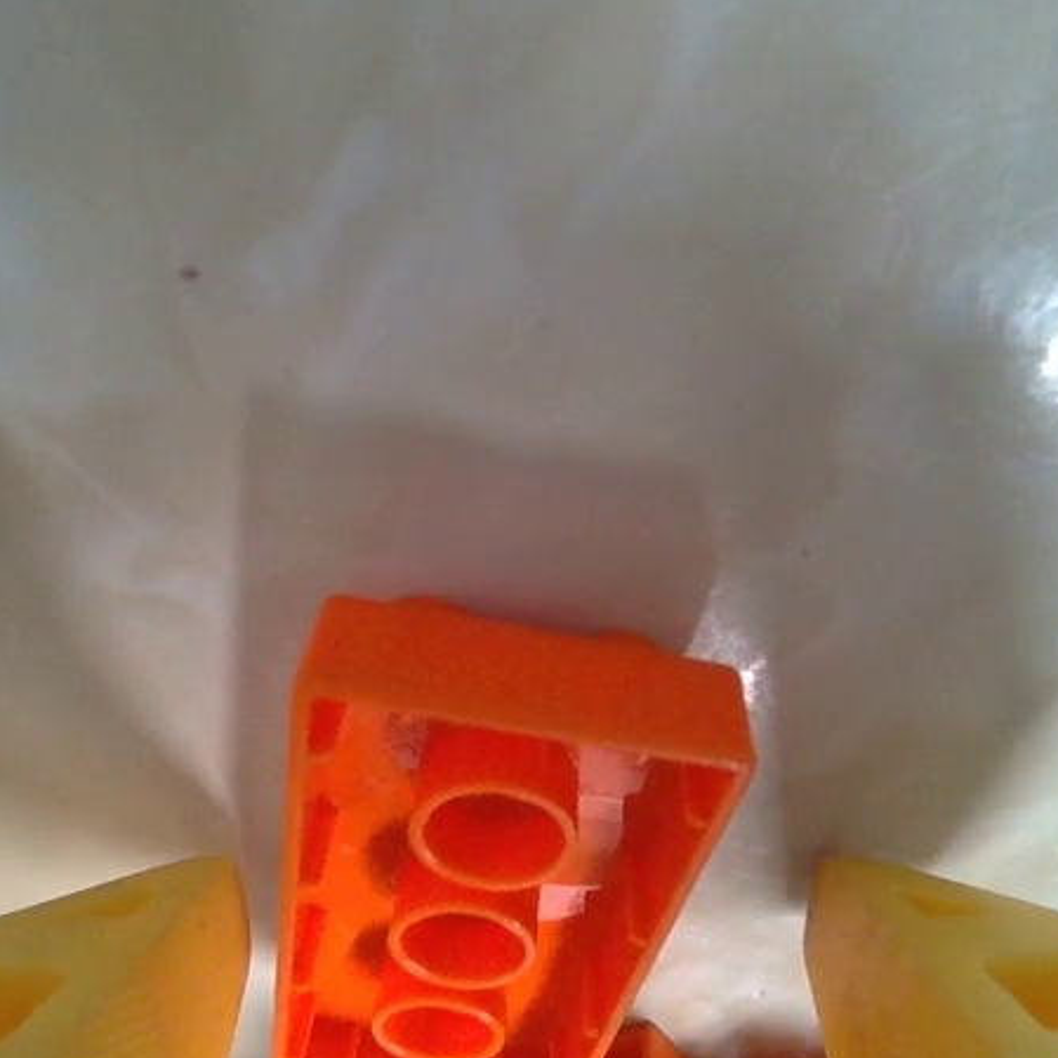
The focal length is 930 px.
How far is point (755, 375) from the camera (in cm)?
6.2
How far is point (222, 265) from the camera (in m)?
0.06
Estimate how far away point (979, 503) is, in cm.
6.7
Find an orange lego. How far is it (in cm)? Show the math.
Position in the image: (458, 795)
Endpoints: (286, 847), (698, 871)
Apparent span = √((698 - 286)² + (871 - 847)²) = 413 px
Real span ≈ 3.2 cm
Depth = focal length · real span / apparent span = 930 · 3.2 / 413 = 7.2 cm
